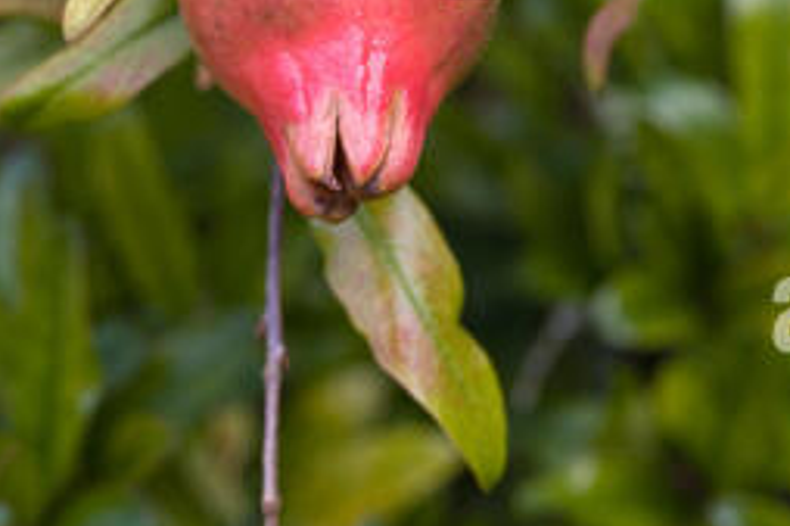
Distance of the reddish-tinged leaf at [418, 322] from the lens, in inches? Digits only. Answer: 21.0
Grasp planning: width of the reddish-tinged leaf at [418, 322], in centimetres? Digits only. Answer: 2.2
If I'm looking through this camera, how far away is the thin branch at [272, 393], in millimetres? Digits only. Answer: 515
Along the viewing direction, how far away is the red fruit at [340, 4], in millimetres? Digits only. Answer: 496
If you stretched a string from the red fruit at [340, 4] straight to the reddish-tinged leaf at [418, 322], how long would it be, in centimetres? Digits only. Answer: 8.1
